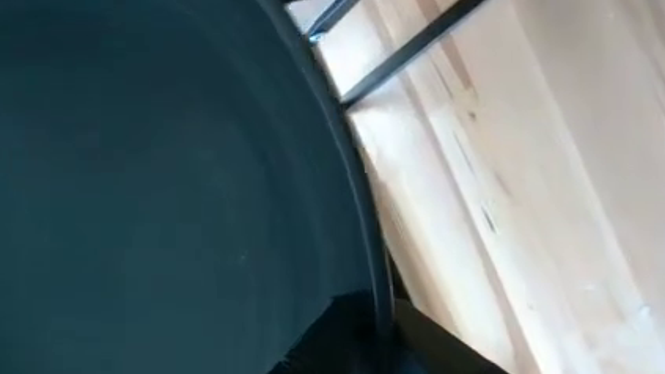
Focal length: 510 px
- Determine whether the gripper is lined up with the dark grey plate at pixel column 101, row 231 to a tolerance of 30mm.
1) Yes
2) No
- 2
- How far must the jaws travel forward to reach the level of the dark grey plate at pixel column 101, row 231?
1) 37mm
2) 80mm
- 1
